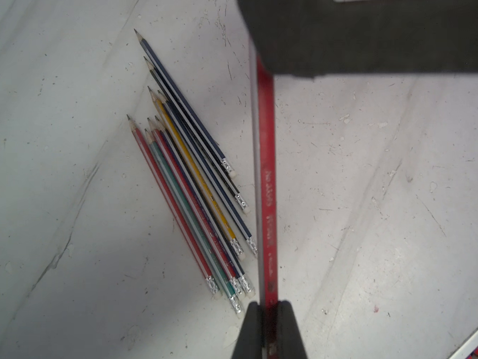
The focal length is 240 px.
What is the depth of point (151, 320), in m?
0.210
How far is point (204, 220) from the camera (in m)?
0.222
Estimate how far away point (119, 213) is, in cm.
22.5
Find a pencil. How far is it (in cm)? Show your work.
Location: (137, 134)
Opposite edges: (129, 116), (216, 293)
Apparent size = sqrt((216 - 129)^2 + (293 - 116)^2) = 197 px
True size ≈ 18.2 cm
Distance = focal length * true size / apparent size = 240 * 18.2 / 197 = 22.2 cm
